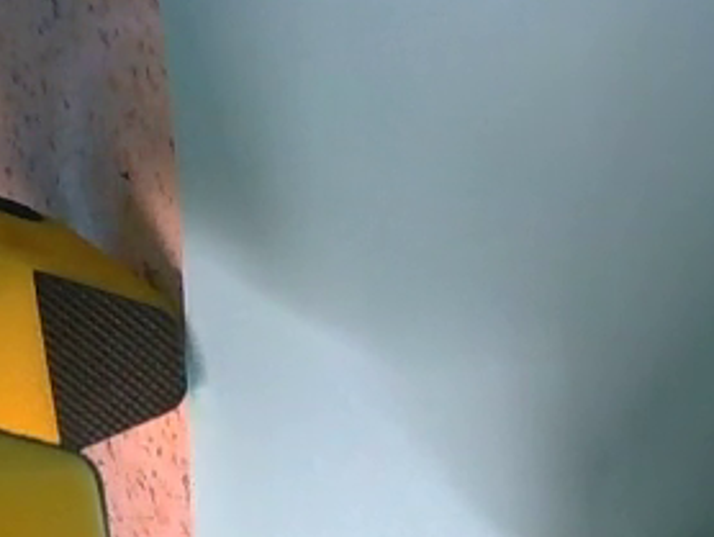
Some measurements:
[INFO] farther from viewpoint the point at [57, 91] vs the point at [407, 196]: point at [57, 91]
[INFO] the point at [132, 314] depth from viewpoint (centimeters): 15.2
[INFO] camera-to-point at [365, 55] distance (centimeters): 10.3
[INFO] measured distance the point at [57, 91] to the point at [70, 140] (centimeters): 0.8
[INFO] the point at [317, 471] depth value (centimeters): 13.4
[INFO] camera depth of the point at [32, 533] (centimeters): 10.1
